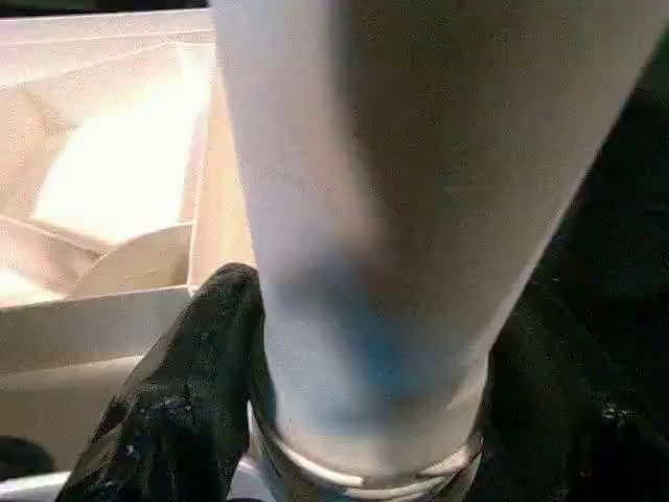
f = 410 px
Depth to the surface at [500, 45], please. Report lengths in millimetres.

around 38mm

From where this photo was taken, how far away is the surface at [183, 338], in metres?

around 0.072m

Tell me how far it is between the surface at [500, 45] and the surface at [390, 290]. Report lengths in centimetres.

around 3.1cm

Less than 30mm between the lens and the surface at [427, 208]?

no

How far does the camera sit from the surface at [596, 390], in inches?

around 2.4in

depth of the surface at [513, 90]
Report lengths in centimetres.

around 4.0cm

